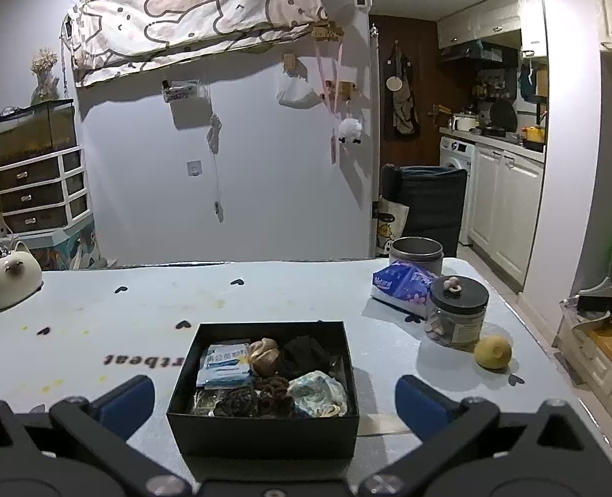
Ranking the box at pixel (265, 432) and the point at (454, 227) by distance from the camera, which comes out farther? the point at (454, 227)
If I'm looking through this camera, how far away is the point at (111, 182)? Roughly is fine. Don't use digits. four feet
Find the distance between the point at (499, 160) and the camera. Roughly is fine. Don't use digits. seven feet
How far does the camera sit from the point at (267, 208)? Roughly is fine. Don't use digits. five feet
Depth-wise, which is further back, the point at (349, 213) or the point at (279, 316)? the point at (349, 213)
Need depth of the point at (568, 230) from the camera. Roughly is fine. Don't use digits. five feet
What is the Euclidean distance between the point at (454, 227) and the box at pixel (265, 432)? Roughly is fine. Don't use digits. five feet
